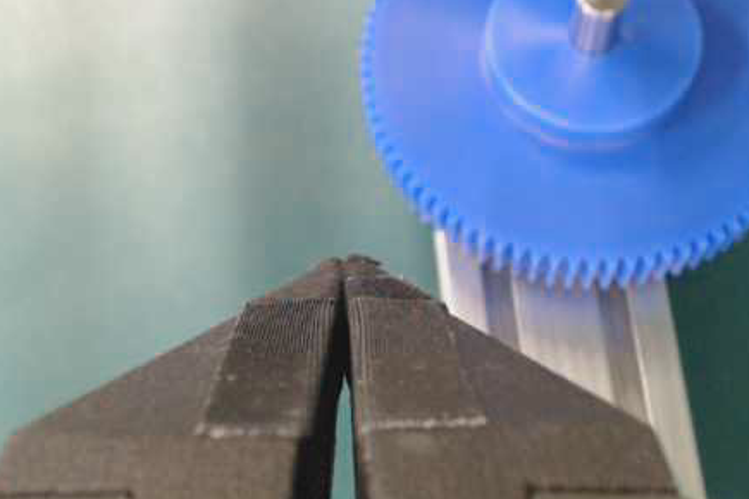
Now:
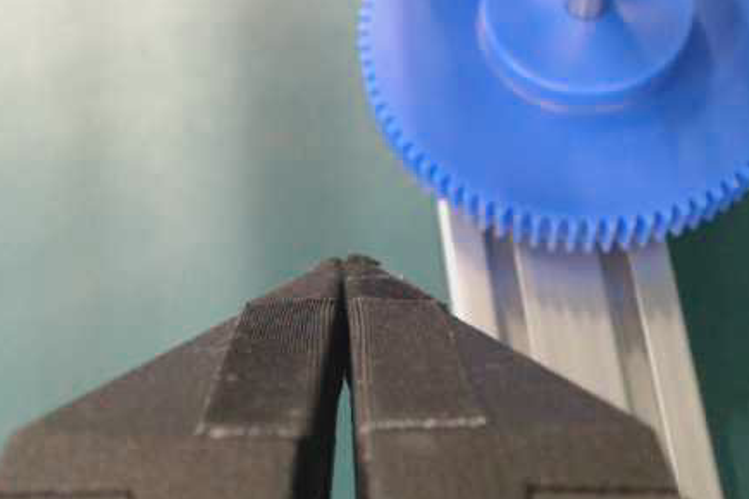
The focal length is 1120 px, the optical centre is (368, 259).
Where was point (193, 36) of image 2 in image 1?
[188, 46]
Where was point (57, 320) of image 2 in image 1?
[44, 336]
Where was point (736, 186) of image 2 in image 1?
[737, 229]
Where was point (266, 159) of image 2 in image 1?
[259, 176]
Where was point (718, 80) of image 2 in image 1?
[723, 119]
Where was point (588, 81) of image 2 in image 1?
[592, 118]
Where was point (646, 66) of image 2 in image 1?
[651, 104]
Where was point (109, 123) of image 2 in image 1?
[100, 133]
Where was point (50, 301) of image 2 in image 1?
[37, 316]
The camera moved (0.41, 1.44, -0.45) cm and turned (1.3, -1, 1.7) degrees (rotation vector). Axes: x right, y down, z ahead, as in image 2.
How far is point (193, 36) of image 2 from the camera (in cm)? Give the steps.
Same point in image 1: (188, 46)
Lens distortion: small
Without the rotation = (188, 46) rotated by (-1.3, 1, -1.7) degrees = (203, 78)
Parallax in y = 78 - 36 = 42 px
Pixels from centre = 78 - 259 = -181 px
Depth = (focal length * move down - pixels from centre * move ahead) / parallax = (1120 * 1.44 - (-181) * (-0.45)) / 42 = (1612.8 - 81.45) / 42 = 1531.35 / 42 = 36.5 cm
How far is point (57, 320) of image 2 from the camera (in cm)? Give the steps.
Same point in image 1: (44, 336)
Lens distortion: small
Without the rotation = (44, 336) rotated by (-1.3, 1, -1.7) degrees = (67, 370)
Parallax in y = 370 - 320 = 50 px
Pixels from centre = 370 - 259 = 111 px
Depth = (focal length * move down - pixels from centre * move ahead) / parallax = (1120 * 1.44 - 111 * (-0.45)) / 50 = (1612.8 - (-49.95)) / 50 = 1662.75 / 50 = 33.3 cm
